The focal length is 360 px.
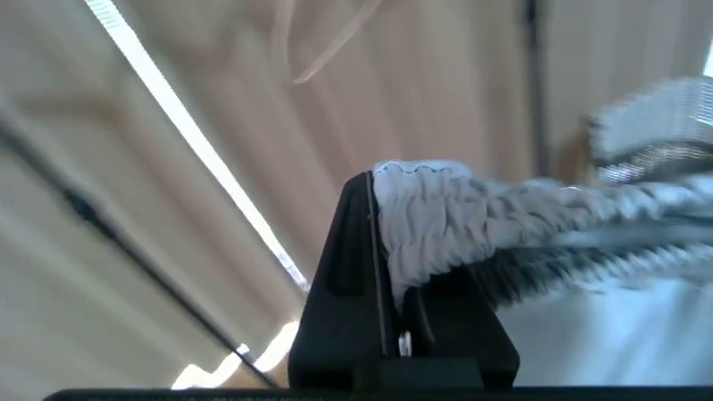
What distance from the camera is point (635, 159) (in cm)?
93.3

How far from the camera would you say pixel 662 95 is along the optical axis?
0.87m

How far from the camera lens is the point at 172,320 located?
1087mm

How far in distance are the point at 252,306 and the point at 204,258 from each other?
25.1 centimetres

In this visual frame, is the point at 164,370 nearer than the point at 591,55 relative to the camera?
No

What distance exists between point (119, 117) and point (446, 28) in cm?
73.4

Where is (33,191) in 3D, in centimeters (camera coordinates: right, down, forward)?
(-68.5, -2.7, 78.1)

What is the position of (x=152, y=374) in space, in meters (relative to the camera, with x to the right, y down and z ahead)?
(-0.652, 0.562, 1.185)

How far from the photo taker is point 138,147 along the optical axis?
31.32 inches

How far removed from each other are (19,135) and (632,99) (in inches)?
52.57

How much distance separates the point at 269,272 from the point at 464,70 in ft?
2.53

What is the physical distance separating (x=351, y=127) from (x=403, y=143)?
14.4 cm

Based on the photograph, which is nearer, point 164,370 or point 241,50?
point 241,50

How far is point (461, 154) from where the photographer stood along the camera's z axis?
3.350 feet

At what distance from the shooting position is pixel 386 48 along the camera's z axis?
0.82m

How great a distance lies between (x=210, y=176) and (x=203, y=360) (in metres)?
0.69

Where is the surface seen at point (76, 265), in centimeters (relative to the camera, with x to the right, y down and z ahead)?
(-69.2, 15.7, 91.0)

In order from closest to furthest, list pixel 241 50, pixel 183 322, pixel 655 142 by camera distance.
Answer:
pixel 241 50
pixel 655 142
pixel 183 322

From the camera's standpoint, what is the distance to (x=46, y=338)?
3.292 ft

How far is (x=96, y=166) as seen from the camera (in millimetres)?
775

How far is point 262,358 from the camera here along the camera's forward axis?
4.058ft

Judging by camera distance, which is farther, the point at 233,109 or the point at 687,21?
the point at 687,21

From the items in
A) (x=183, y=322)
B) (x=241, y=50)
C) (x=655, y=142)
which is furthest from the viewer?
(x=183, y=322)
